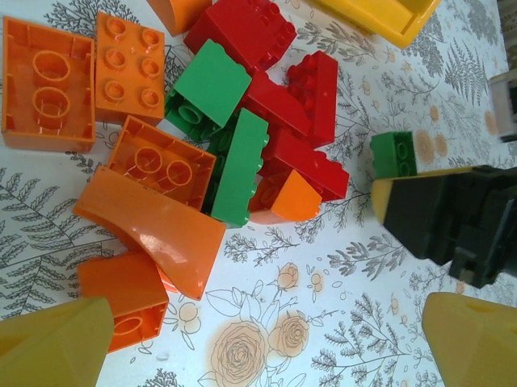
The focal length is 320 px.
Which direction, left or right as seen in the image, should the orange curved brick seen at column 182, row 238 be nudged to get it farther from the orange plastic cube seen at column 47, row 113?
right
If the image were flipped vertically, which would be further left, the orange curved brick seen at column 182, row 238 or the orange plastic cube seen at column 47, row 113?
the orange plastic cube
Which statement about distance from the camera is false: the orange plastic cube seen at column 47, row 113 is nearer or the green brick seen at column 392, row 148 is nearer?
the green brick is nearer
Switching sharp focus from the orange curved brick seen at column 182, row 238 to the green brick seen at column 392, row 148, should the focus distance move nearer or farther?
farther
